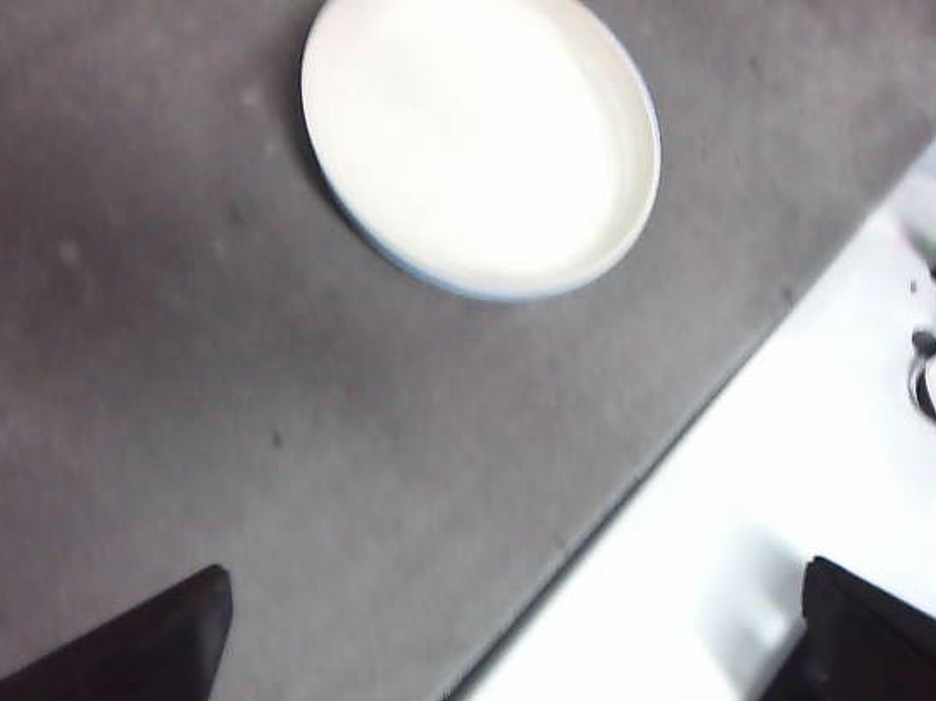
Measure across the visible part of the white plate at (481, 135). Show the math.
True size: about 19.7 cm
Edges: (311, 143), (658, 143)
Size in pixels = 658 - 311 = 347 px
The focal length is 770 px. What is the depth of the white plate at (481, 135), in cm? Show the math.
Depth = focal length * true size / size in pixels = 770 * 19.7 / 347 = 43.7 cm
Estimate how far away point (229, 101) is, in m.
0.418
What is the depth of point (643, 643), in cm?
42.2
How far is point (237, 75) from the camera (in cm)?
42.2
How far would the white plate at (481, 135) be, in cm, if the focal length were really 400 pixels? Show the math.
Depth = focal length * true size / size in pixels = 400 * 19.7 / 347 = 22.7 cm
